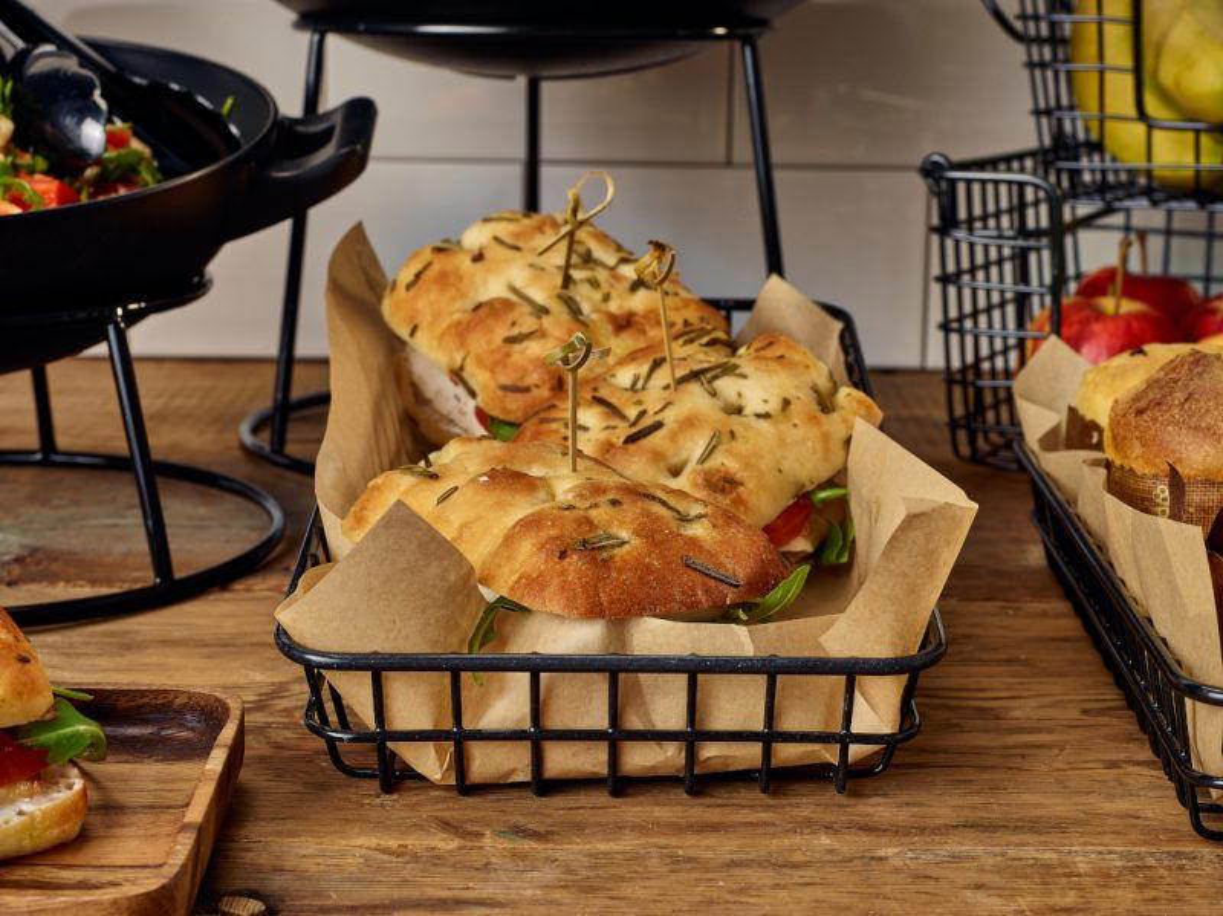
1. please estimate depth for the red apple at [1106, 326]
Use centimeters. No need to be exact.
121 centimeters
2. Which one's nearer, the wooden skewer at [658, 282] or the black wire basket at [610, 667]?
the black wire basket
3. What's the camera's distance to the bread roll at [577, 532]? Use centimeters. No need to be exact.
83 centimeters
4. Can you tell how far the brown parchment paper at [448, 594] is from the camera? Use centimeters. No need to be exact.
80 centimeters
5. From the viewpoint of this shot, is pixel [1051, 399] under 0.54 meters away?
no
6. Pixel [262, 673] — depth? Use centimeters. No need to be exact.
96 centimeters
